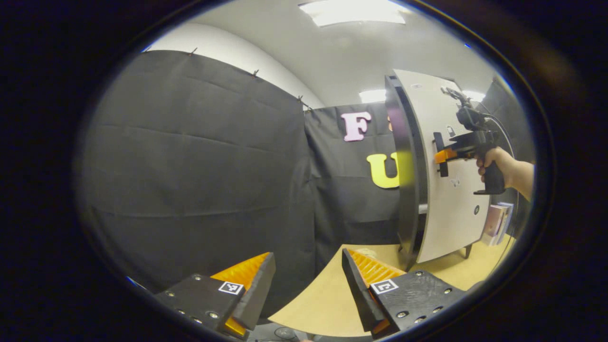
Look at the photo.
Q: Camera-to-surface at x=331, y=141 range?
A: Its depth is about 133.4 cm.
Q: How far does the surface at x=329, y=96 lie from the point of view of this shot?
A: It's about 290.9 cm away.
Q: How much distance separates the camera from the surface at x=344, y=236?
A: 104.5 cm or so.
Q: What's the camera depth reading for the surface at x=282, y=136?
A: Estimated at 110.0 cm.
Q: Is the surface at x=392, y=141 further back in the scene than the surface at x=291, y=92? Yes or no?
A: no
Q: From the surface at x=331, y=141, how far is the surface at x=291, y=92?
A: Just about 123.4 cm.
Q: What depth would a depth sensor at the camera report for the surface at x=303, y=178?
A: The camera is 119.8 cm from the surface at x=303, y=178.
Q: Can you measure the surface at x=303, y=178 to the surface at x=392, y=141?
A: I get 86.9 cm.
